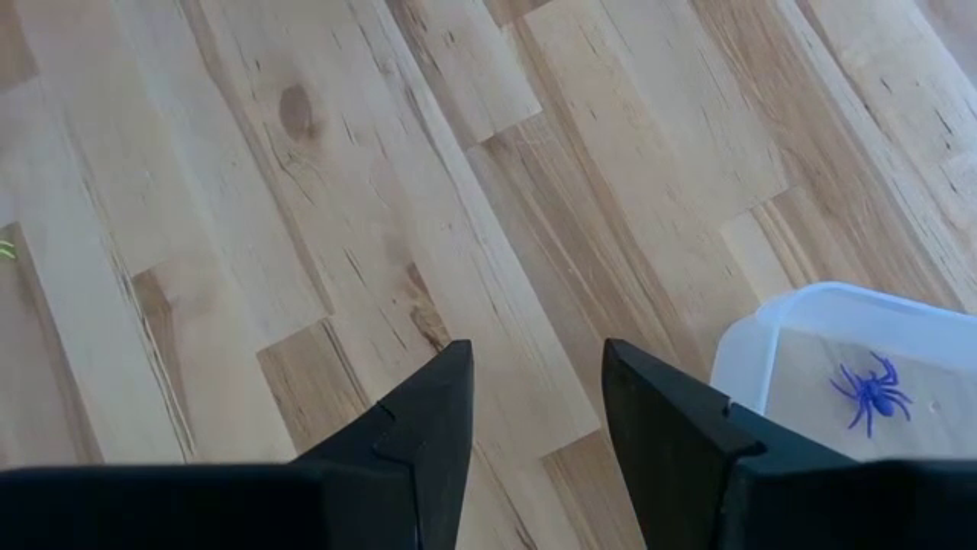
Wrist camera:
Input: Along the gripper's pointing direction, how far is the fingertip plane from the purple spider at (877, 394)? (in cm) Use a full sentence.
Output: Depth-wise, along the approach, the purple spider at (877, 394) lies in front of the fingers by 8.4 cm.
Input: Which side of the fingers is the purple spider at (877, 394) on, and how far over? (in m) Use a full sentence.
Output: The sideways correction needed to align the end effector with the purple spider at (877, 394) is 0.152 m to the right.
